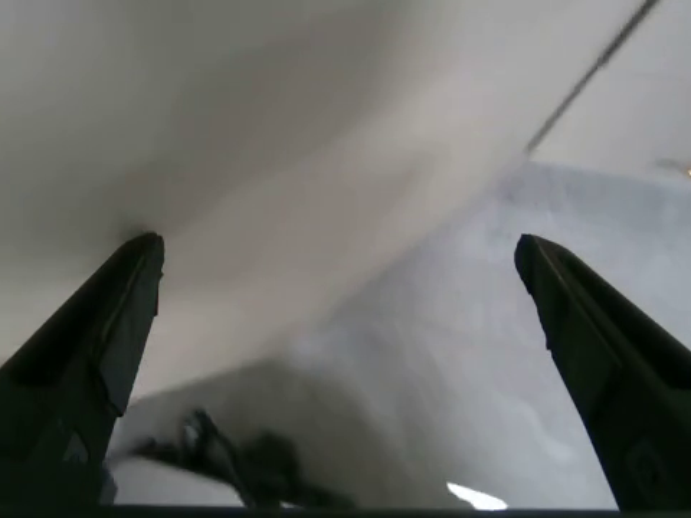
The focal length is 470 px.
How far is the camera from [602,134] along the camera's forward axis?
0.488 meters

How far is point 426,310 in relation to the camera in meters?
0.696

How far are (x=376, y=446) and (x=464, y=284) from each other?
0.865 feet

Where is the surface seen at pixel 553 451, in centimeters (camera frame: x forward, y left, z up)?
(64.9, -27.5, -25.6)

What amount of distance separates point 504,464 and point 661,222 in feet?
1.279

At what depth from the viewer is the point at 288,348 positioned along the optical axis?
0.710 metres

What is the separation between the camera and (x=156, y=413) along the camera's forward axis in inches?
28.72

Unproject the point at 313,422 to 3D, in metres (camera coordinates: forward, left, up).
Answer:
(0.687, 0.048, -0.238)

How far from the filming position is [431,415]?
67.1 cm

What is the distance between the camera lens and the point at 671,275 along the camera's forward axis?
66.0 centimetres

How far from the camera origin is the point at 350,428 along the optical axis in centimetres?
68.0

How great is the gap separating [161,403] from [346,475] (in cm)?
30.8

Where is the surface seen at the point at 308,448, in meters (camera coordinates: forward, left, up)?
(0.683, 0.054, -0.275)

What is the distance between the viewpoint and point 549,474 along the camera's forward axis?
2.117 ft

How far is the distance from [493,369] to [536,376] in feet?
0.185

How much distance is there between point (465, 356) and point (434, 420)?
0.330ft

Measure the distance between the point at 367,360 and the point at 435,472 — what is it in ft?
0.578

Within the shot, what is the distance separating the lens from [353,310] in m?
0.709
